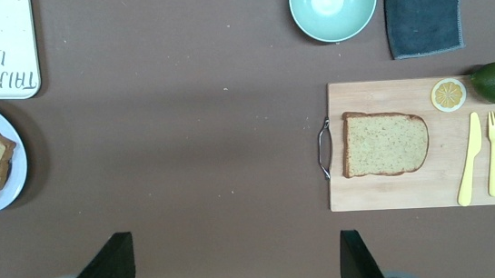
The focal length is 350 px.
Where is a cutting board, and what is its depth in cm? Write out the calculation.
Location: (431, 186)
Edge pixels: (421, 78), (427, 207)
Size in the image = sqrt((427 - 421)**2 + (207 - 78)**2) = 129 px
True size ~ 23.8 cm
Depth = focal length * true size / size in the image = 350 * 23.8 / 129 = 64.6 cm
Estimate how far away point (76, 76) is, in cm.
62.2
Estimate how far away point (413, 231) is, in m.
0.657
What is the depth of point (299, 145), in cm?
63.6
